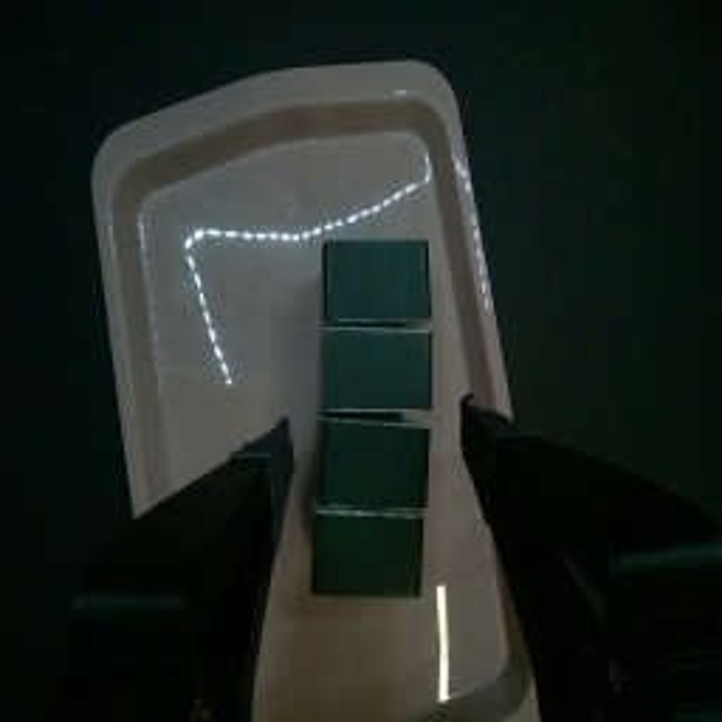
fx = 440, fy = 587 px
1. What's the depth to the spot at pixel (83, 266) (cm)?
Roughly 18.3 centimeters from the viewpoint.
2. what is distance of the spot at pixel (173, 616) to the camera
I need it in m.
Its depth is about 0.069 meters.
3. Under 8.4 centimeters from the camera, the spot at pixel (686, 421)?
No.
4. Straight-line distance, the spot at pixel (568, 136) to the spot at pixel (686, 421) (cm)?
That's roughly 11.0 centimeters.
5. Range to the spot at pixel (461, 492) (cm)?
Estimated at 18.3 centimeters.
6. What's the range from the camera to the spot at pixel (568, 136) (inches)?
Estimated at 7.8 inches.
